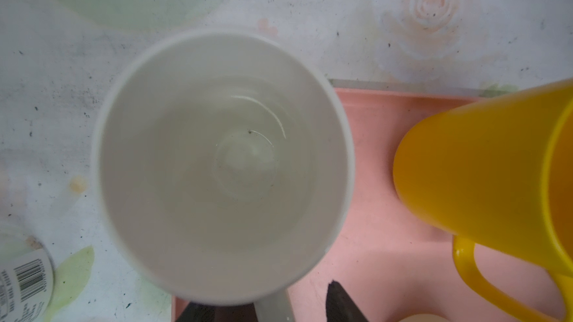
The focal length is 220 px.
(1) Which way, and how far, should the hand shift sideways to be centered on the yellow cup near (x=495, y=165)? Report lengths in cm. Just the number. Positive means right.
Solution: +9.6
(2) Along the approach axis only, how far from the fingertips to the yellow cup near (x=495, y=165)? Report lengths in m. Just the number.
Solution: 0.022
